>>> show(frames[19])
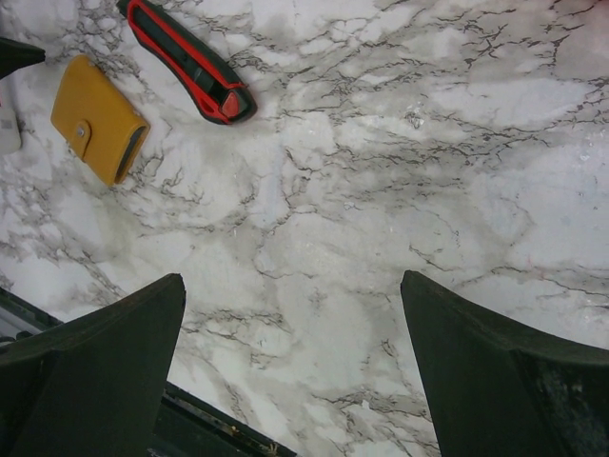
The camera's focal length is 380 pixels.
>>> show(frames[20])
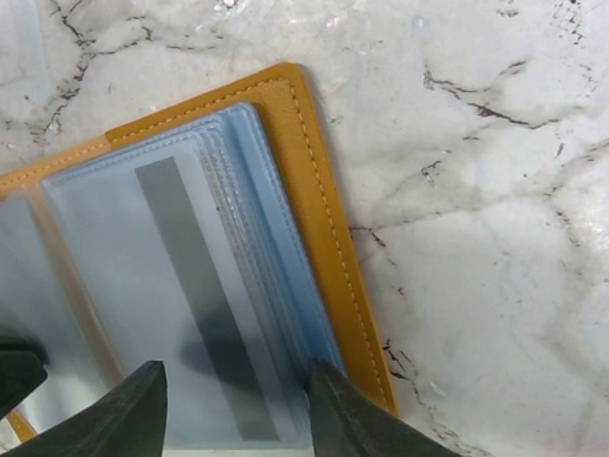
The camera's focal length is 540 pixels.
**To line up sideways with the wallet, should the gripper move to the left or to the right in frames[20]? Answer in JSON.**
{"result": "left"}

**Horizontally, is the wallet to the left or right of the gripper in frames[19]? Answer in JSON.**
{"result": "left"}

